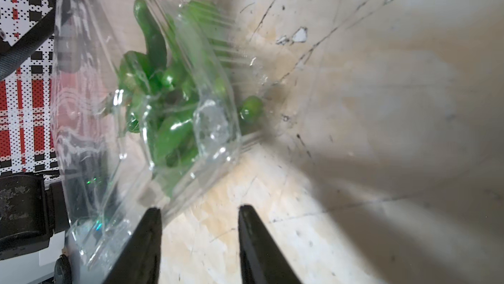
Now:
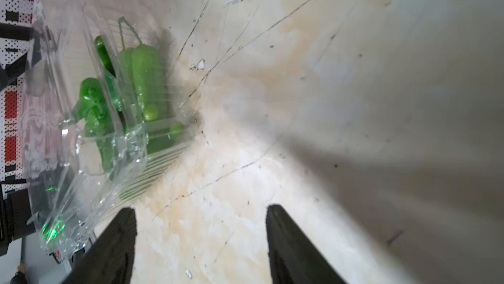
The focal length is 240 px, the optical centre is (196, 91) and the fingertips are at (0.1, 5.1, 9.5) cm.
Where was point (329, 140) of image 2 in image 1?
out of view
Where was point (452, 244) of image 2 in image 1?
out of view
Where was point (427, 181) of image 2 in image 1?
out of view
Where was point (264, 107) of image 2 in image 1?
[444, 102]
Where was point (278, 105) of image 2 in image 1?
[483, 99]
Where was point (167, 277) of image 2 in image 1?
out of view
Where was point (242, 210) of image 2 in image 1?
[378, 267]
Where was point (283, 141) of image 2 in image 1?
[495, 168]
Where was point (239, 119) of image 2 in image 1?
[379, 121]
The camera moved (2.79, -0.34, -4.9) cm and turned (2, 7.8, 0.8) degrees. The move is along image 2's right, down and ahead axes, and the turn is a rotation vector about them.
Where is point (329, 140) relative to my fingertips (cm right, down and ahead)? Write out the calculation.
In image 1: out of view, so can't triangulate
Depth: about 10.8 cm
Right of the camera = (x - centre x) * depth / focal length = (329 - 196) * 10.8 / 240 = 6.0 cm
Down from the camera = (y - centre y) * depth / focal length = (140 - 91) * 10.8 / 240 = 2.2 cm
Offset = (right, down, depth) - fingertips = (6.0, 2.2, 10.8) - (0.1, 5.1, 9.5) = (5.9, -2.9, 1.3) cm
Between the fingers? no
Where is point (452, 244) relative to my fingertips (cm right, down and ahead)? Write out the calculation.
In image 1: out of view, so can't triangulate
Depth: about 8.2 cm
Right of the camera: about 8.8 cm
Down from the camera: about 4.9 cm
Offset = (right, down, depth) - fingertips = (8.8, 4.9, 8.2) - (0.1, 5.1, 9.5) = (8.7, -0.2, -1.3) cm
Between the fingers? no
